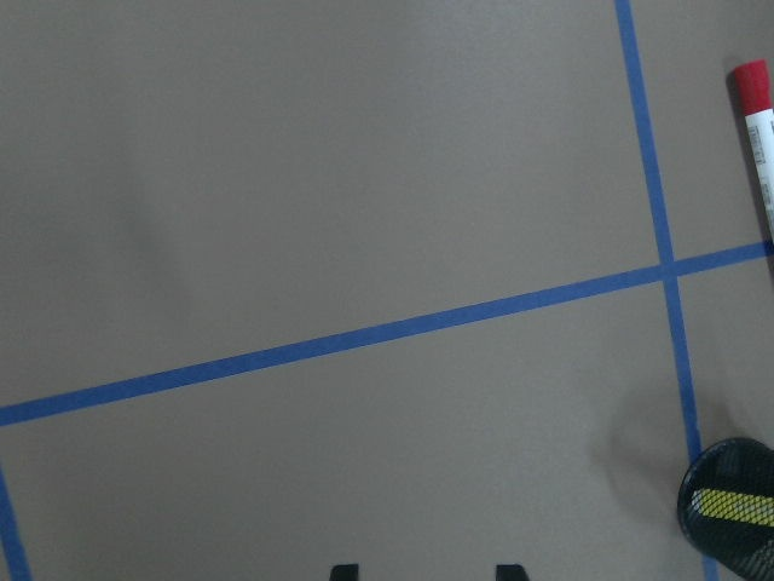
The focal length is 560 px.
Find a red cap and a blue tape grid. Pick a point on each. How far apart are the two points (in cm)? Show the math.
Red cap: pixel (751, 75), depth ~ 34.0 cm
Blue tape grid: pixel (670, 269), depth ~ 35.1 cm
Offset across the image ~ 12.6 cm
Depth offset = 35.1 - 34.0 = 1.1 cm
Total distance = sqrt(offset across the image**2 + depth offset**2) = sqrt(12.6**2 + 1.1**2) = 12.6 cm
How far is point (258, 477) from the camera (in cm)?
31.7
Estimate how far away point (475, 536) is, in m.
0.341
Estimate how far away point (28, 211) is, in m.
0.288
